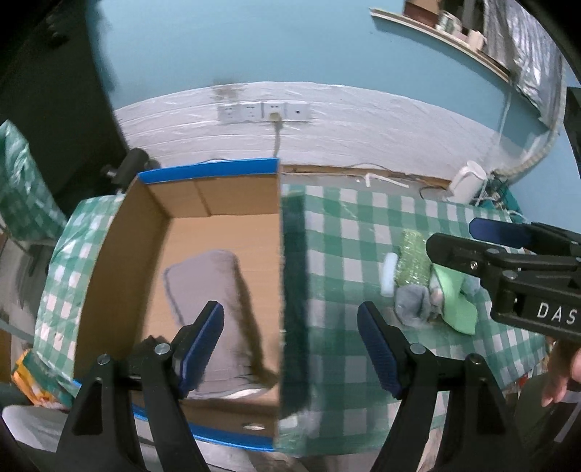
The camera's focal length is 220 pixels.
> I'd like to know the distance between the point at (x=249, y=422) and the point at (x=340, y=58). (Unit: mm) No need to be exact. Use a full sentence.
The point at (x=249, y=422) and the point at (x=340, y=58) are 885 mm apart.
> Which is closer: the point at (x=393, y=157), the point at (x=124, y=389)? Use a full sentence.
Looking at the point at (x=393, y=157) and the point at (x=124, y=389), what sits nearer the lens is the point at (x=124, y=389).
> More than 400 mm between the camera and the point at (x=384, y=112)? Reply YES or NO.
YES.
> Find the real distance, not the image one, between the point at (x=384, y=112) and the point at (x=393, y=157). (Unit: mm) No need to be exact. Use a full sentence.
Going straight from the point at (x=384, y=112) to the point at (x=393, y=157) covers 239 mm.
> Is the point at (x=334, y=180) less than 400 mm out from the lens? Reply YES or NO.
NO.
